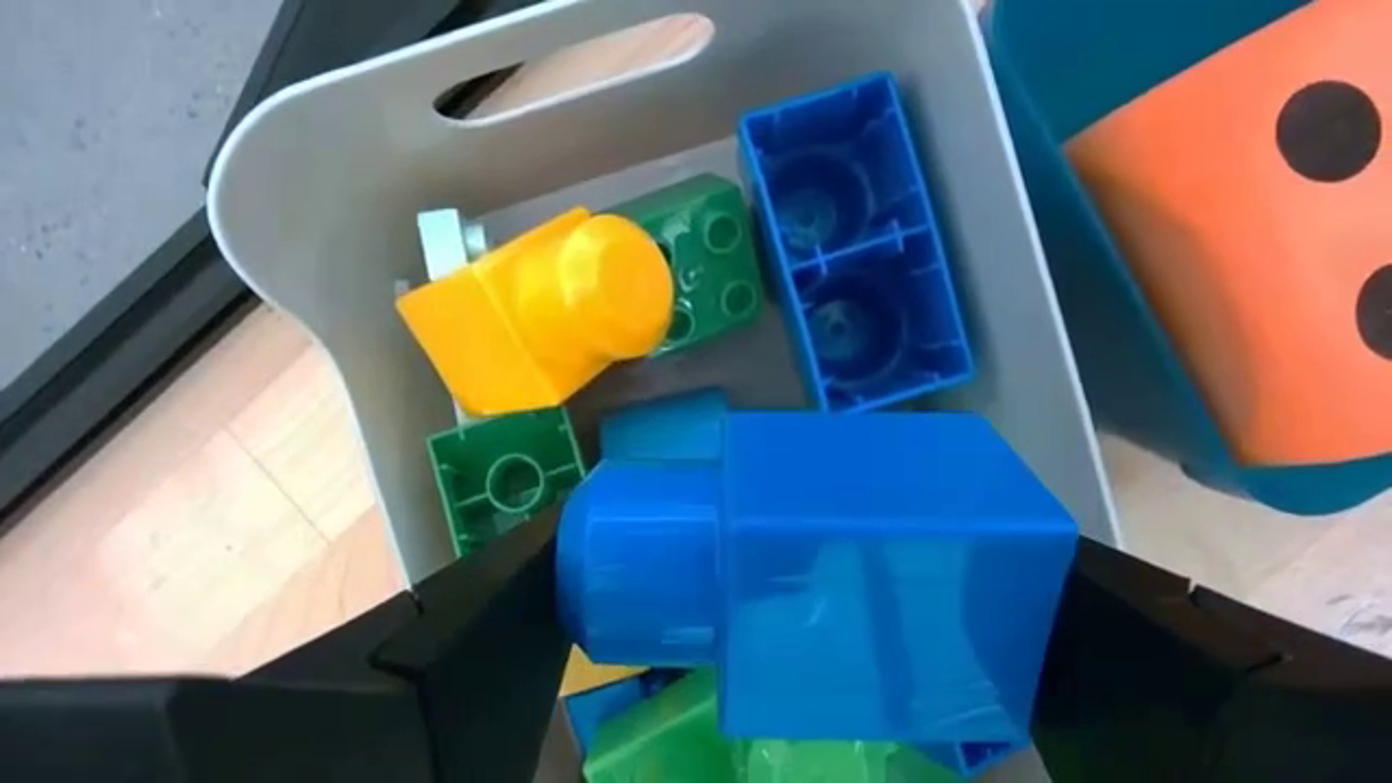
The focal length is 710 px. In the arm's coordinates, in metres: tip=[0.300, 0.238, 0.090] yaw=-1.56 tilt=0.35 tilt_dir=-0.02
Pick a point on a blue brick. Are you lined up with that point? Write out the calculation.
Blue brick: pixel (838, 570)
Going straight down, the gripper lands at: (766, 521)
Offset right in the image ≈ 0.005 m
Offset up in the image ≈ 0.001 m
Image right, in the arm's axes = (cos(yaw), sin(yaw)) = (cos(-1.56), sin(-1.56)) = (0.011, -1.000)
Image up, in the arm's axes = (-sin(yaw), cos(yaw)) = (1.000, 0.011)
Move = offset right × image right + offset up × image up = 0.005 × (0.011, -1.000) + 0.001 × (1.000, 0.011) = (0.001, -0.005) m
Goal = tip + move = (0.300, 0.238) + (0.001, -0.005) = (0.301, 0.233) m
Length of the move = √(0.001² + (-0.005)²) = 0.005 m
Lined up (within 0.02 m)? 0.005 < 0.02, so yes
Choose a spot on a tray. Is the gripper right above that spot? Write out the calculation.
Tray: pixel (283, 175)
Going straight down, the gripper lands at: (766, 521)
Offset right in the image ≈ -0.086 m
Offset up in the image ≈ 0.061 m
Image right, in the arm's axes = (cos(yaw), sin(yaw)) = (cos(-1.56), sin(-1.56)) = (0.011, -1.000)
Image up, in the arm's axes = (-sin(yaw), cos(yaw)) = (1.000, 0.011)
Move = offset right × image right + offset up × image up = -0.086 × (0.011, -1.000) + 0.061 × (1.000, 0.011) = (0.060, 0.087) m
Goal = tip + move = (0.300, 0.238) + (0.060, 0.087) = (0.360, 0.325) m
Length of the move = √(0.060² + 0.087²) = 0.106 m
Lined up (within 0.02 m)? 0.106 ≥ 0.02, so no
